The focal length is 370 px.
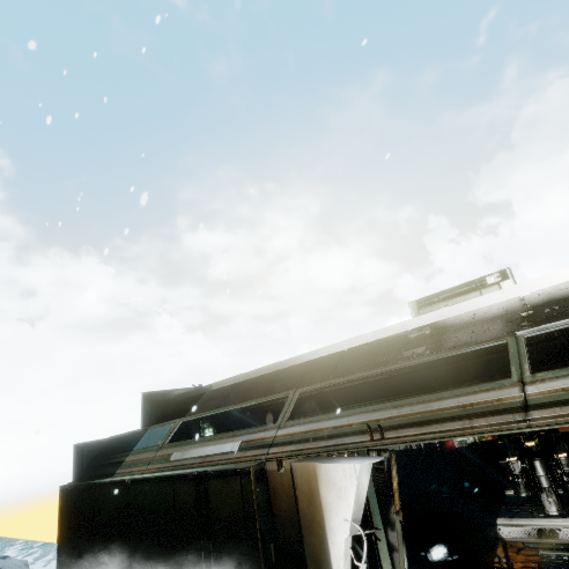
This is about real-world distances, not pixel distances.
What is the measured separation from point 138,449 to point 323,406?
625 centimetres

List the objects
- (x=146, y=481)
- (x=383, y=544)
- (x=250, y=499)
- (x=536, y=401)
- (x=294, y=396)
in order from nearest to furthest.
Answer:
(x=536, y=401), (x=383, y=544), (x=250, y=499), (x=294, y=396), (x=146, y=481)

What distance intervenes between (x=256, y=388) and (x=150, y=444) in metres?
2.55

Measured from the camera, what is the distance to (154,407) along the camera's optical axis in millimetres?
12036

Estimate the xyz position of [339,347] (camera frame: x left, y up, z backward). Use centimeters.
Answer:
(-127, -143, -825)

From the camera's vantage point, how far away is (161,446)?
819 cm

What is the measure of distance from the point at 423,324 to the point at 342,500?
4134 mm

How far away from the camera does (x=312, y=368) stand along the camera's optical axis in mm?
8037

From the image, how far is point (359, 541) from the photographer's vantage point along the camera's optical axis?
4.14 meters

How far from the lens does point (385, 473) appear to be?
421cm

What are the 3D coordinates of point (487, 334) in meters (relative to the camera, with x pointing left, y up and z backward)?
(-3.06, -0.77, -5.30)

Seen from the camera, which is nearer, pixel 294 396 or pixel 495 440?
pixel 294 396

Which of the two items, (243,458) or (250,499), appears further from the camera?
(243,458)

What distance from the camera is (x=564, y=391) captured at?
3259mm

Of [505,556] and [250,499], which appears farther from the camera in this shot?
[505,556]

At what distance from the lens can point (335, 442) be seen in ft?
15.7

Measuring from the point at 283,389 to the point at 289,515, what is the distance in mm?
3117

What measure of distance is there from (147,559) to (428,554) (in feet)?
20.5

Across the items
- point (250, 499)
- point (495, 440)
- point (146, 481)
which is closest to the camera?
point (250, 499)

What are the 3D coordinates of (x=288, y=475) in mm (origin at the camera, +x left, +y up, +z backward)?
(-83, -2584, -5077)

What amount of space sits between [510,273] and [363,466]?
695cm

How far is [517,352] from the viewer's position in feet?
12.9

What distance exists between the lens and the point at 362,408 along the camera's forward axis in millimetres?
4934
